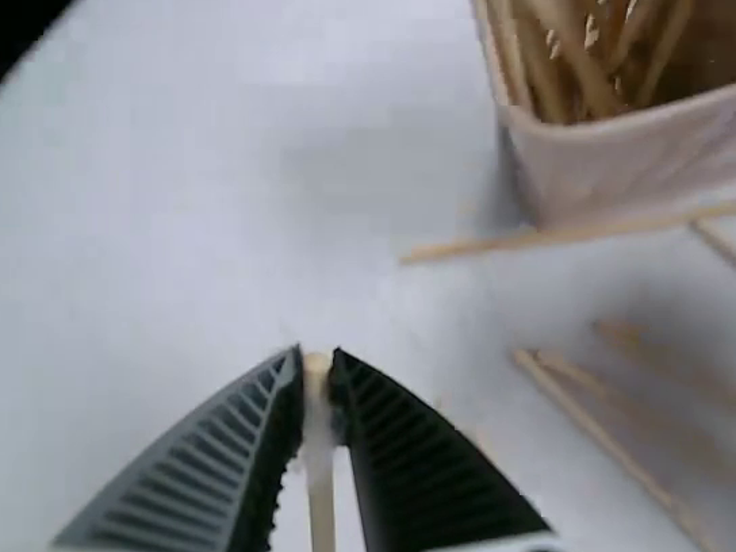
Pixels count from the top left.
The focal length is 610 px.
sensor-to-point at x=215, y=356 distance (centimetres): 34.5
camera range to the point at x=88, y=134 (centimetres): 38.0
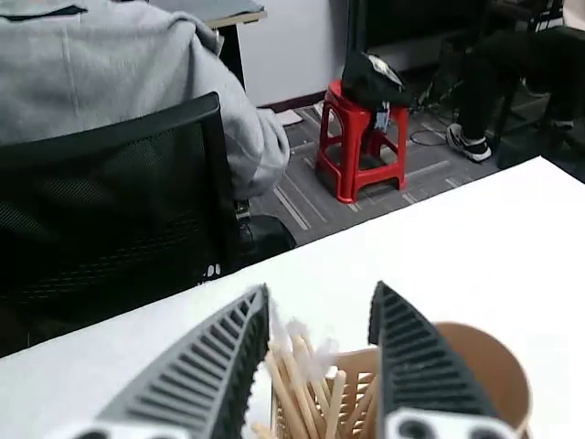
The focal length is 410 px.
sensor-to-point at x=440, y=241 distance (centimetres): 54.8
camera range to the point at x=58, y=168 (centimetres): 56.8
